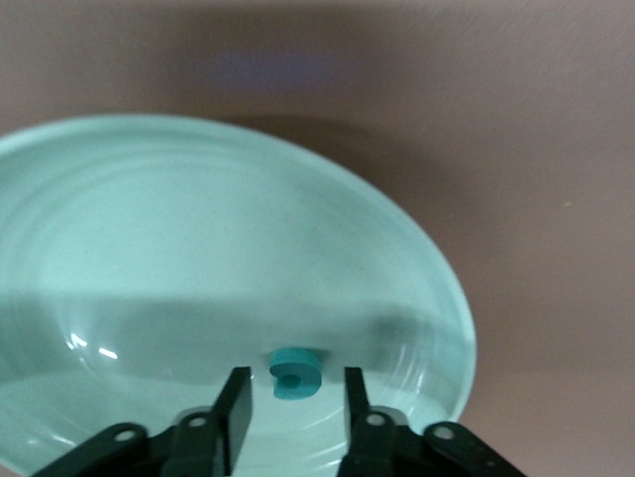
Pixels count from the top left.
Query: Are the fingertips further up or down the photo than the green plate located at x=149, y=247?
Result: down
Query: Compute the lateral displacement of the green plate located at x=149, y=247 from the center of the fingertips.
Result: left: 50 mm
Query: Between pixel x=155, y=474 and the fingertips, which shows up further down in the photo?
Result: pixel x=155, y=474
